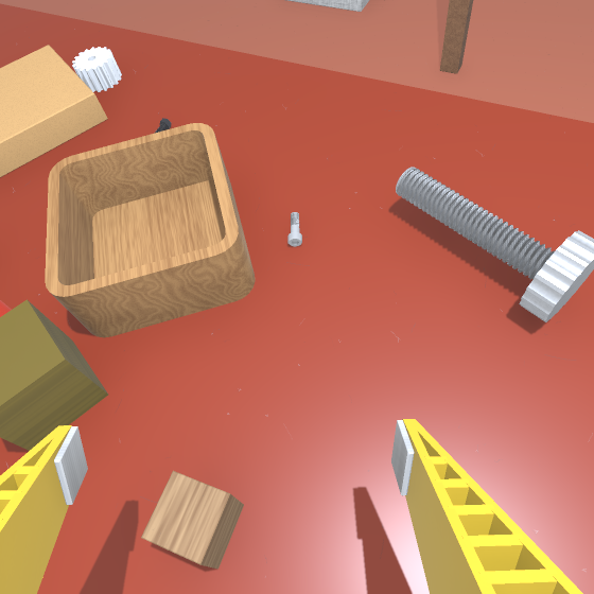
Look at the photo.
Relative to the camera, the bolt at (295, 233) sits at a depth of 12.4 inches.
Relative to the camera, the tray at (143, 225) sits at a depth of 13.5 inches.
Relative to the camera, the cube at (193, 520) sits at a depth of 8.3 inches.
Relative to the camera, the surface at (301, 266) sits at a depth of 12.3 inches.
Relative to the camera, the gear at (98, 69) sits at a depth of 16.8 inches.
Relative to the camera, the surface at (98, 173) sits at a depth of 13.0 inches.
